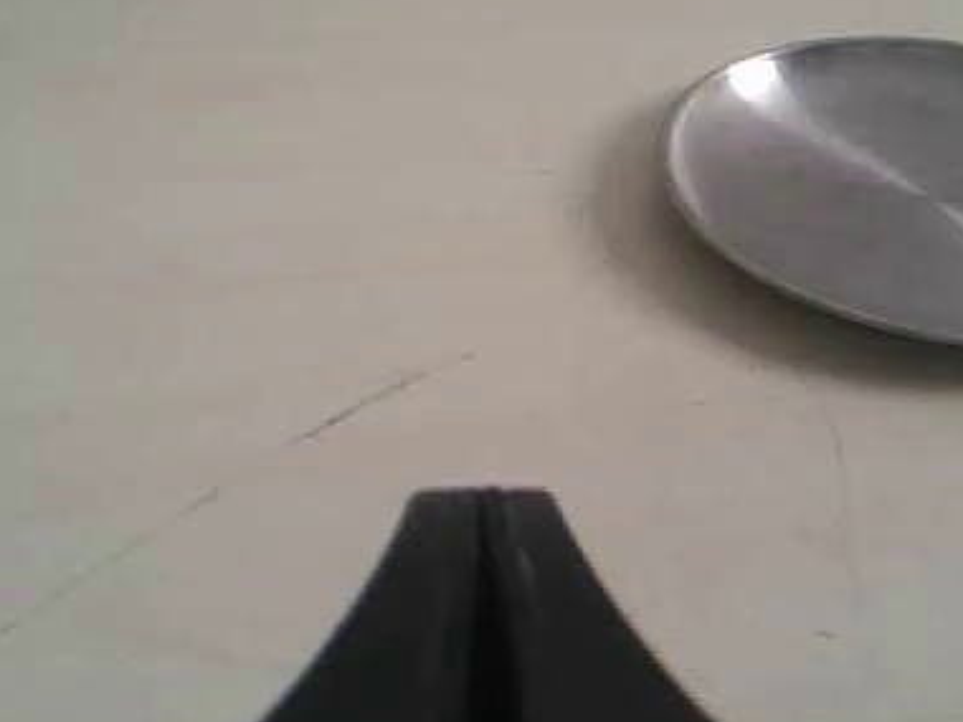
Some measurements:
Is the tool tip left of the plate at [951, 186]?
Yes
How far must I push the gripper forward so the fingertips line up with the plate in mm?
It's 345 mm.
